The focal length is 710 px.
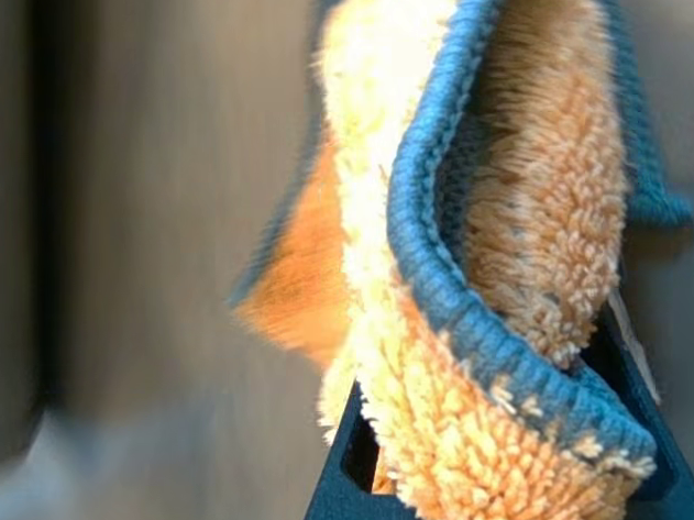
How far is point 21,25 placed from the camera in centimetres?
29.0

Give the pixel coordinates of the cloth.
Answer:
[482,286]

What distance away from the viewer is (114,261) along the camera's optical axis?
1.070ft

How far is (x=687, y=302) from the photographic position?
130mm

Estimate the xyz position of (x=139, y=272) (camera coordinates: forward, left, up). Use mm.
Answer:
(311, 86, -6)

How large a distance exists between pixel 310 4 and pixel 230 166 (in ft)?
0.22

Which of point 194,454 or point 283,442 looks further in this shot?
point 194,454

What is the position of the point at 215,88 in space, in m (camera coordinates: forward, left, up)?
(0.234, 0.041, 0.054)

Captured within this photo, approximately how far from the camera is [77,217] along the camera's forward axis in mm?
345

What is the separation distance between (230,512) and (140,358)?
0.08 metres

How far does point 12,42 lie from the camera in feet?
0.95

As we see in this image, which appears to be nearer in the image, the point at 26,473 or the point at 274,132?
the point at 274,132

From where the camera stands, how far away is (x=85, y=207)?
0.34m

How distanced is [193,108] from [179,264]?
0.211 feet

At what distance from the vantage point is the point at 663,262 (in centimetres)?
13.2

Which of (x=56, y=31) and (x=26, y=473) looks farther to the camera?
(x=26, y=473)

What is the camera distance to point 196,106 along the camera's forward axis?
9.65 inches
